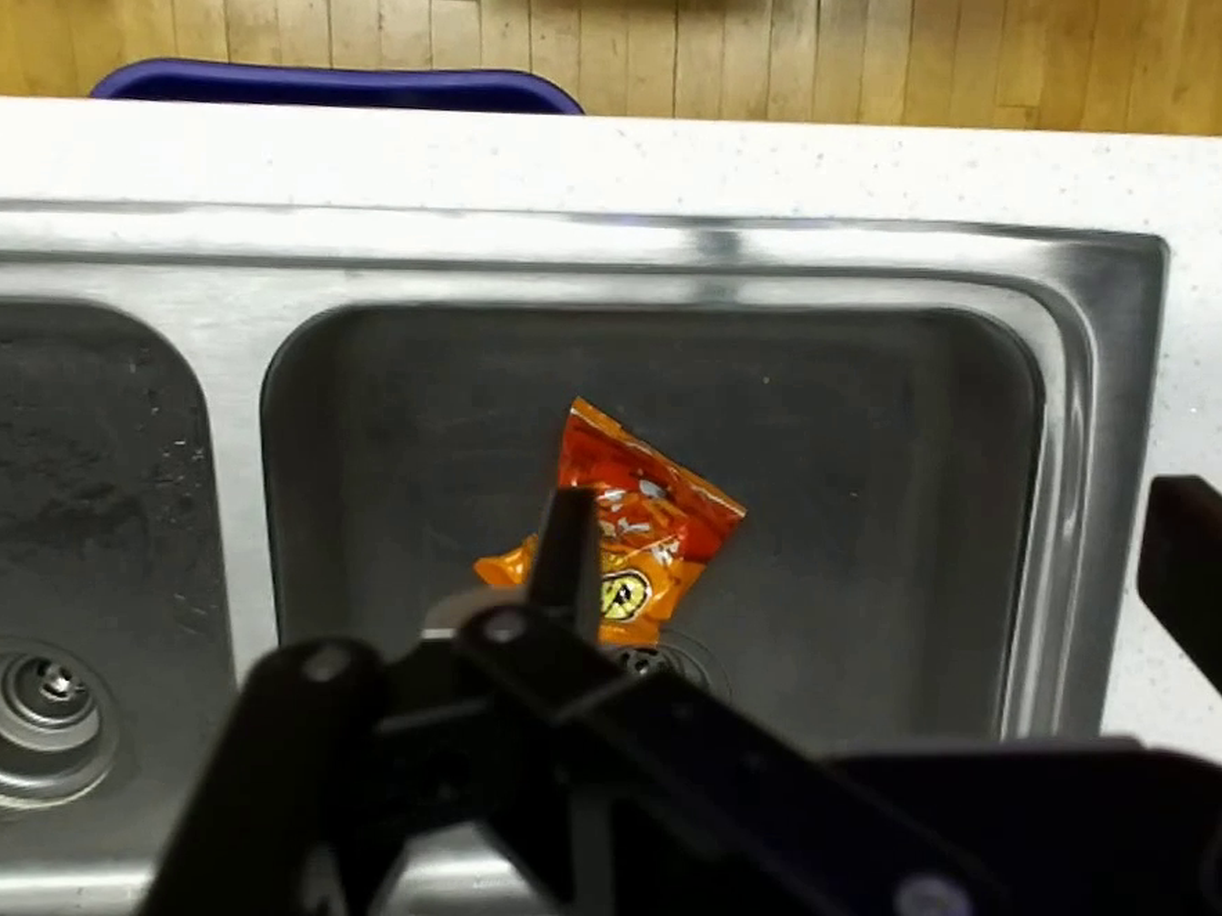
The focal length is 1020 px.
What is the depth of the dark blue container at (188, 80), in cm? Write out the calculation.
Real size ≈ 32.6 cm
Opposite edges: (105, 77), (567, 93)
Size in pixels = √((567 - 105)² + (93 - 77)²) = 462 px
Depth = focal length · real size / size in pixels = 1020 · 32.6 / 462 = 72.0 cm
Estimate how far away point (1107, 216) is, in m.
0.444
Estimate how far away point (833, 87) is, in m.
1.278
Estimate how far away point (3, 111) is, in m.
0.400
